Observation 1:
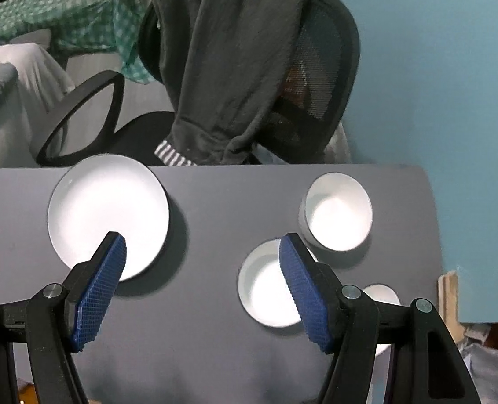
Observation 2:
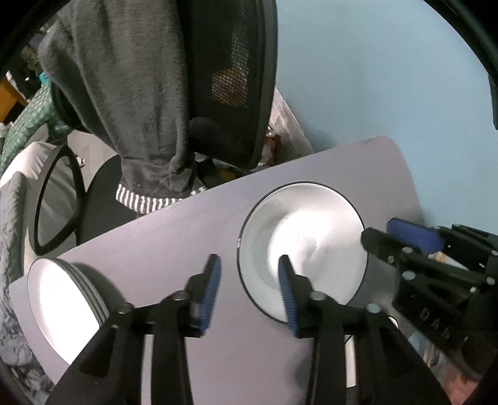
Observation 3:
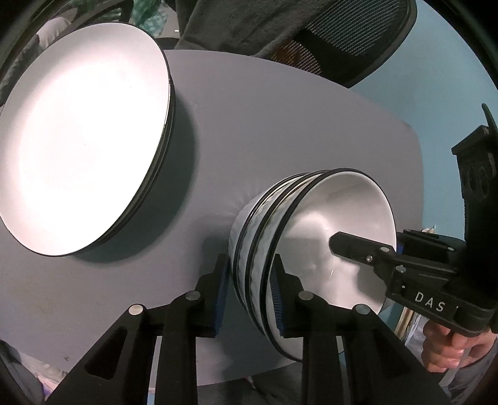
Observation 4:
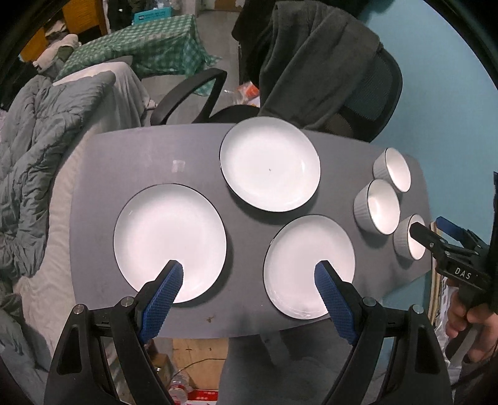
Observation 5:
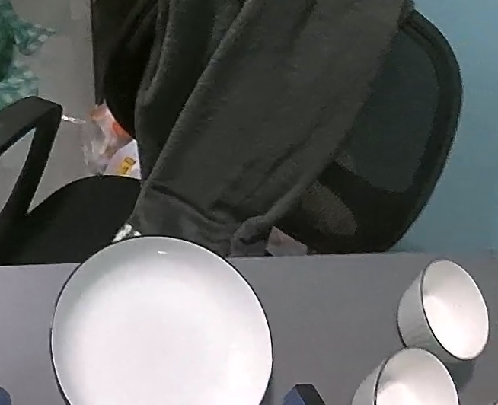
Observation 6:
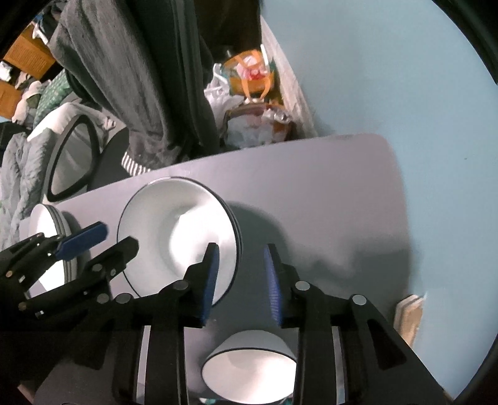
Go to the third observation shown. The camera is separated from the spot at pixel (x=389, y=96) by 32.7 cm.
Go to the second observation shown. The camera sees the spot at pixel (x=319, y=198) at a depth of 15.3 cm.
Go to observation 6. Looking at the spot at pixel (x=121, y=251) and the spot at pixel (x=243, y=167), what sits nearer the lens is the spot at pixel (x=121, y=251).
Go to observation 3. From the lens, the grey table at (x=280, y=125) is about 17.2 cm away.
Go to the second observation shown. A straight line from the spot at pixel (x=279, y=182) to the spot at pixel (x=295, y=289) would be 14.3 cm long.
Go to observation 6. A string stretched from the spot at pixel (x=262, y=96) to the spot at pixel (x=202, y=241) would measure 64.1 cm.
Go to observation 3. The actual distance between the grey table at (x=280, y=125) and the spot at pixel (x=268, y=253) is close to 14.0 cm.
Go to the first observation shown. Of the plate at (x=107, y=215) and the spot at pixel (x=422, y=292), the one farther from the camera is the spot at pixel (x=422, y=292).
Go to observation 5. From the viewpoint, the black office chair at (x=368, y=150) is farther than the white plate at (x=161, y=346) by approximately 21.3 cm.
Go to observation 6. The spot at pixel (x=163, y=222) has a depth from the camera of 17.5 cm.
